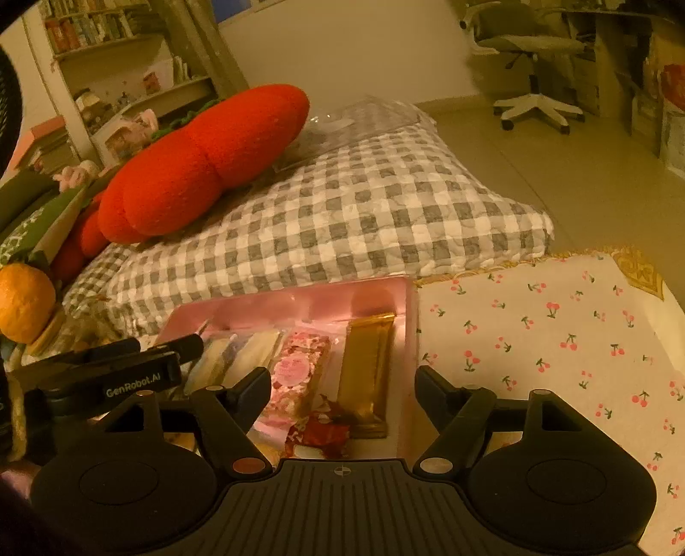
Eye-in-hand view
depth of the spot at pixel (304, 496)
In cm, please. Number only. 4.8
Please determine how far apart the spot at pixel (230, 421) and the spot at pixel (382, 254) are. In cm, please. Number only. 24.2
Camera distance of the spot at pixel (509, 386)? In cm, please. Number only. 19.4
Need depth of the spot at pixel (230, 421) from the camera. In cm, please. Number only. 7.3
For this image, determine the depth of the spot at pixel (603, 185). In cm, please. Number only. 83.4
